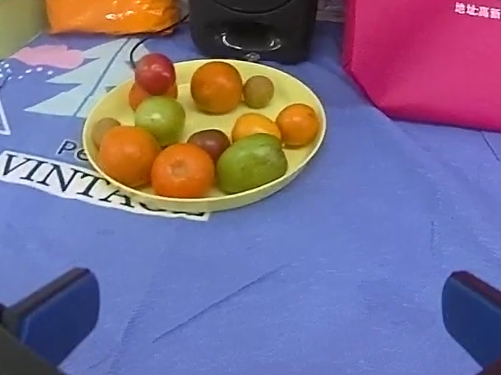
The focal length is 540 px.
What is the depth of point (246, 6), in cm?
49.6
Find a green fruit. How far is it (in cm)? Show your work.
Pixel: (256, 159)
Endpoints: (217, 175), (282, 150)
Span in the image = √((282 - 217)² + (175 - 150)²) = 70 px
Physical span ≈ 4.6 cm
Depth = focal length · physical span / span in the image = 540 · 4.6 / 70 = 35.5 cm
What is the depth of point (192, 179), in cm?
33.8
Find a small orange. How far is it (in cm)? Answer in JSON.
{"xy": [296, 120], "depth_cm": 39.5}
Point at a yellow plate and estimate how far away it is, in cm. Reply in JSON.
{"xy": [103, 111], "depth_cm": 42.5}
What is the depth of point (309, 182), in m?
0.376
